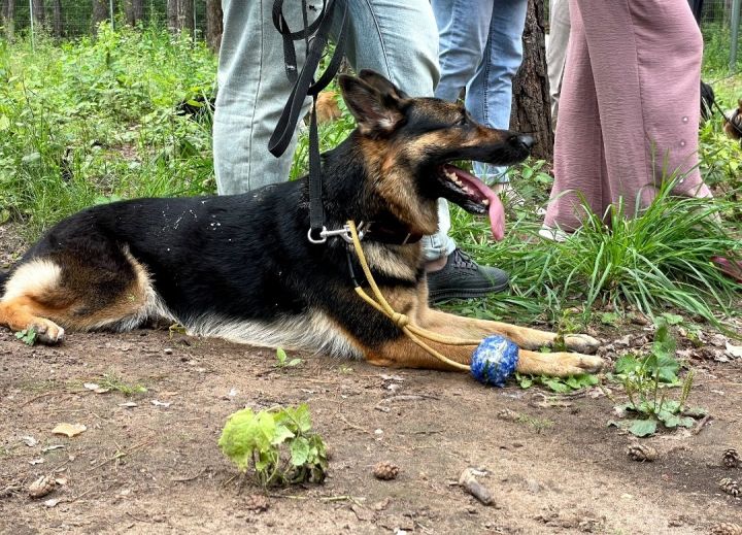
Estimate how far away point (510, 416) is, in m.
3.123
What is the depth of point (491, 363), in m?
3.471
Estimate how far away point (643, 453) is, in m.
2.799
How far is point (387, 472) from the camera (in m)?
2.525
